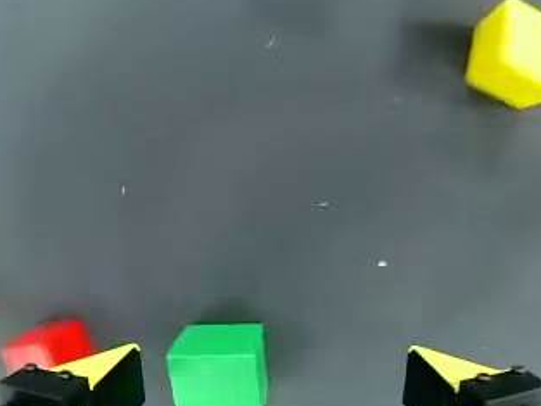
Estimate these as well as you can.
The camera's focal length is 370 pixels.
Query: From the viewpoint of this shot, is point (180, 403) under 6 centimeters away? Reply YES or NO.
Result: NO.
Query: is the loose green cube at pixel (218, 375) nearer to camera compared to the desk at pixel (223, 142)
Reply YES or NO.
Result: YES.
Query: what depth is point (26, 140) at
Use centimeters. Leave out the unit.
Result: 14.0
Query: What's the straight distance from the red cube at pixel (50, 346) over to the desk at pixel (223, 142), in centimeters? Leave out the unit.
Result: 10.6
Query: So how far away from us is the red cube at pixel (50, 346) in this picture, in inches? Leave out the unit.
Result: 4.5
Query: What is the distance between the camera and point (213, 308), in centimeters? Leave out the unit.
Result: 13.7
